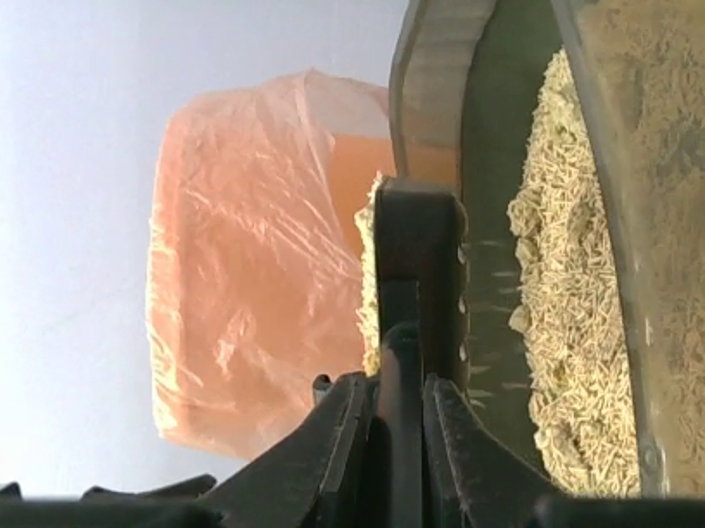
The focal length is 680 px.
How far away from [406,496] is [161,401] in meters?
0.352

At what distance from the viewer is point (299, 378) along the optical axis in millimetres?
419

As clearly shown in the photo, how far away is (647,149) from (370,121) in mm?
316

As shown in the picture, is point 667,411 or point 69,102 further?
point 69,102

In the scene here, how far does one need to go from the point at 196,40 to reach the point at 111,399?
46.3 centimetres

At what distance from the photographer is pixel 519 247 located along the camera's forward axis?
15.71 inches

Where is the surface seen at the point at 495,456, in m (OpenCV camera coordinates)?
(0.020, 0.027, 0.092)

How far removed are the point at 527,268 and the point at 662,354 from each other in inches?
9.59

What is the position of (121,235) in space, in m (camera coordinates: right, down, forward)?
(-0.286, -0.034, 0.872)

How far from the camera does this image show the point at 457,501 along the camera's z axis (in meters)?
0.075

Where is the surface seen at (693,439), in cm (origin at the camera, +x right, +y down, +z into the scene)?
(7.9, 4.0, 14.9)

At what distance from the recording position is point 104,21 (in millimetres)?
860

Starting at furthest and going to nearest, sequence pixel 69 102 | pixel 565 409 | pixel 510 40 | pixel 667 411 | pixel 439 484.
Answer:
pixel 69 102 > pixel 510 40 > pixel 565 409 > pixel 667 411 > pixel 439 484

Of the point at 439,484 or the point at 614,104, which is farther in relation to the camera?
the point at 614,104

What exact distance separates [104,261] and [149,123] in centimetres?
18.1

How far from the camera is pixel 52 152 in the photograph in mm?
859

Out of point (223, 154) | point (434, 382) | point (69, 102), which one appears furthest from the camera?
point (69, 102)

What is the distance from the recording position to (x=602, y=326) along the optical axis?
321 mm

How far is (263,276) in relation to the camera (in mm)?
403

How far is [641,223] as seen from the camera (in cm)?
16.6

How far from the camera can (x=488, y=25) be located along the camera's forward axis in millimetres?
382

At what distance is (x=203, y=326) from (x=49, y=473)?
0.594 meters
